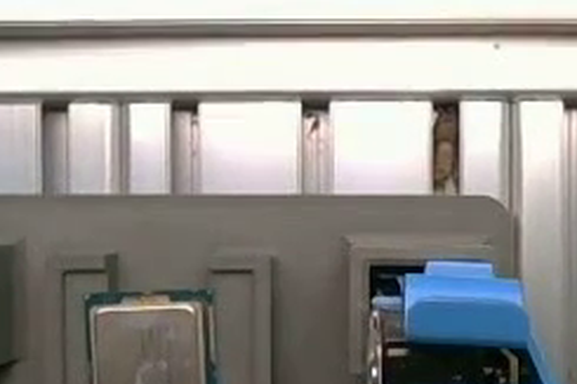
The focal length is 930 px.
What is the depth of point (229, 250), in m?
0.273
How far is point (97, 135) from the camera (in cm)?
28.5
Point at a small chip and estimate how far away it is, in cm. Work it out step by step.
Location: (151, 340)
Endpoints: (93, 355), (208, 355)
Apparent span = 208 - 93 = 115 px
True span: about 3.3 cm
Distance = focal length * true span / apparent span = 930 * 3.3 / 115 = 26.7 cm
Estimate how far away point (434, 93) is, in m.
0.286
